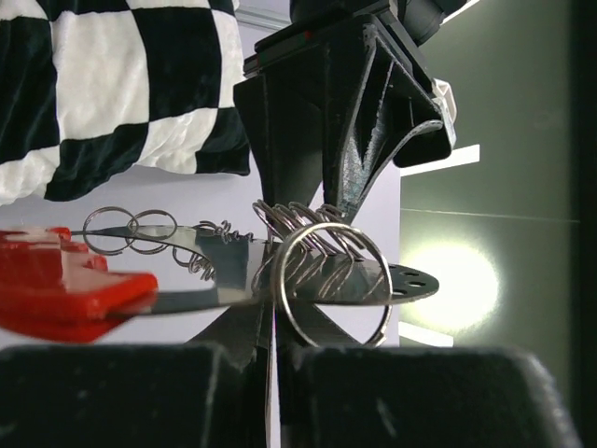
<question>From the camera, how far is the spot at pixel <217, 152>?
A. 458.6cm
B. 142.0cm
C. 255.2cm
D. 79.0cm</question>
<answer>D</answer>
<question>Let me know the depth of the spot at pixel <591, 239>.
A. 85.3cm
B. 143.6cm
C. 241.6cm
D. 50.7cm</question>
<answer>B</answer>
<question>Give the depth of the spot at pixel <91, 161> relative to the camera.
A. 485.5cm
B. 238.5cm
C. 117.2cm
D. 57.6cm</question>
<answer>D</answer>
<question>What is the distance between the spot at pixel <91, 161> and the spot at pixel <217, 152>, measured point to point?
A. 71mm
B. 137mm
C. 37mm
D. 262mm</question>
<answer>D</answer>
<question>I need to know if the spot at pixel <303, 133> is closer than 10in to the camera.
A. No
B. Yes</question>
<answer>B</answer>
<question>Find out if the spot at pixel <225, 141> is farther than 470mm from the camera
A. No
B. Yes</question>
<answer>B</answer>
